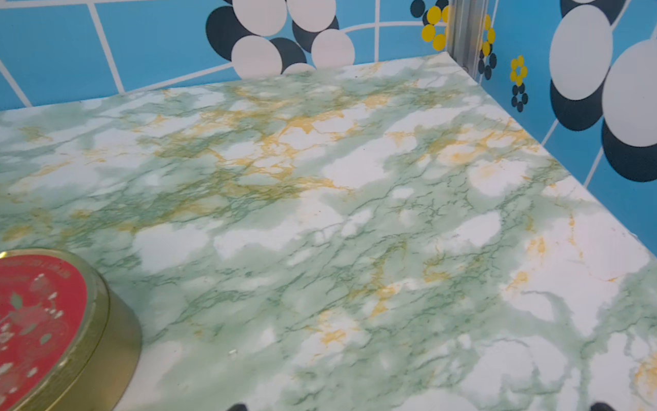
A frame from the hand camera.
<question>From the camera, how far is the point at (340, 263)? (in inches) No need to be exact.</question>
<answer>Approximately 9 in.</answer>
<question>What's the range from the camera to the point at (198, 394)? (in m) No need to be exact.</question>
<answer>Depth: 0.18 m.</answer>
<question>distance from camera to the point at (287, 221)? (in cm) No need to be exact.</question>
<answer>That's 26 cm.</answer>
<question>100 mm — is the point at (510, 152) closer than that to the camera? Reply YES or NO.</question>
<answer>NO</answer>
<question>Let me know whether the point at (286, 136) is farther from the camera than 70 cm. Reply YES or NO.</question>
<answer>NO</answer>
